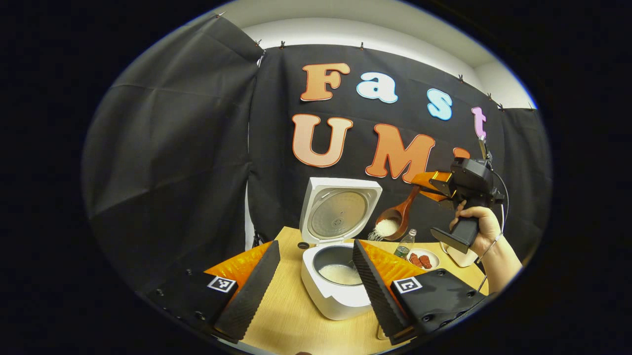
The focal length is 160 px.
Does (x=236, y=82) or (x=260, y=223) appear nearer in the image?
(x=236, y=82)

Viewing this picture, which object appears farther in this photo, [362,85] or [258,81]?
[258,81]

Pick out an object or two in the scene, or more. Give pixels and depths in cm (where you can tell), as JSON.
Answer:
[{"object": "wooden spoon", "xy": [397, 216], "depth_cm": 29.7}, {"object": "rice cooker", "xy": [335, 291], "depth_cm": 28.0}, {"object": "desk", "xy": [286, 320]}]

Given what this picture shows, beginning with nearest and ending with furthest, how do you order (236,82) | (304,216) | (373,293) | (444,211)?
(373,293)
(304,216)
(236,82)
(444,211)

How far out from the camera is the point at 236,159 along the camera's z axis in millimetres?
806

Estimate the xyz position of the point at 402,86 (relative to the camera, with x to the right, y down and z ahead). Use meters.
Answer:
(0.488, -0.599, 0.641)

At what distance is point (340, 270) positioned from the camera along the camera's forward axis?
1.498ft

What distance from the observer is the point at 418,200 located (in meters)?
0.750

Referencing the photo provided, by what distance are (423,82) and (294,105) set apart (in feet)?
2.683

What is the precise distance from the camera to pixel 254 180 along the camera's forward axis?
0.936 metres

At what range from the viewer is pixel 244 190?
0.920m

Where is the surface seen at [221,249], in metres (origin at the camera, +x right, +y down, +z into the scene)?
(-0.552, 0.467, 0.727)

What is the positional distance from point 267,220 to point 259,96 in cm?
91.5

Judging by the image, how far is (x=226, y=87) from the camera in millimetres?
589

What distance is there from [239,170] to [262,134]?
276mm

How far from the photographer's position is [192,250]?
51.1 centimetres

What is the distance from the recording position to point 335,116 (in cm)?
75.3

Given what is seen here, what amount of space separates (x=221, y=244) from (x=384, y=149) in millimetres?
1079
